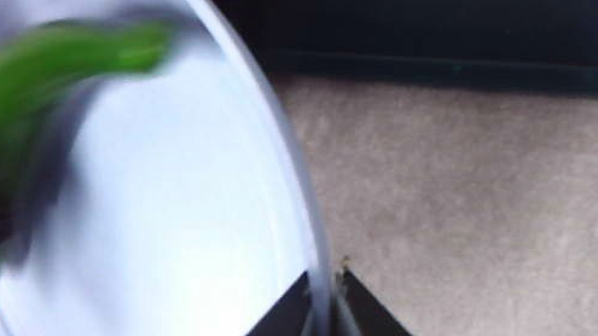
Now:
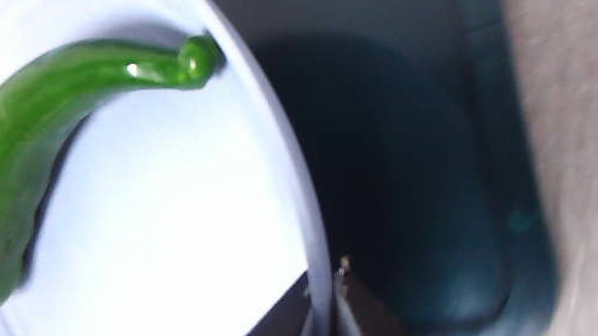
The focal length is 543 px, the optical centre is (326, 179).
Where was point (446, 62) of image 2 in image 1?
out of view
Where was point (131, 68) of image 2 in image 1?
out of view
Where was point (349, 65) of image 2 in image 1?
out of view
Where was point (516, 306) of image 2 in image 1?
out of view
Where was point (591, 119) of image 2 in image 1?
out of view
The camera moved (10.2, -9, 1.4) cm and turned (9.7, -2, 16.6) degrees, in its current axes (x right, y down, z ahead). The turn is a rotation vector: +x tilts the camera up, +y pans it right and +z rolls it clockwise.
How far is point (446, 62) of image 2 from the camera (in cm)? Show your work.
In image 1: out of view, so can't triangulate
Depth ≈ 17.0 cm
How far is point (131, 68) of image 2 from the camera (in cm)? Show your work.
In image 1: out of view, so can't triangulate
Depth ≈ 14.9 cm
